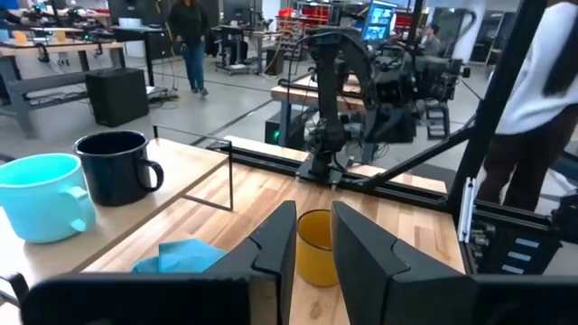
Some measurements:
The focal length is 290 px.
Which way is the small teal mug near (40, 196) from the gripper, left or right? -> left
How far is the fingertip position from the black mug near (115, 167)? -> ~40.0 centimeters
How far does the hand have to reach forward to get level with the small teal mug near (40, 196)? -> ~19.8 centimeters
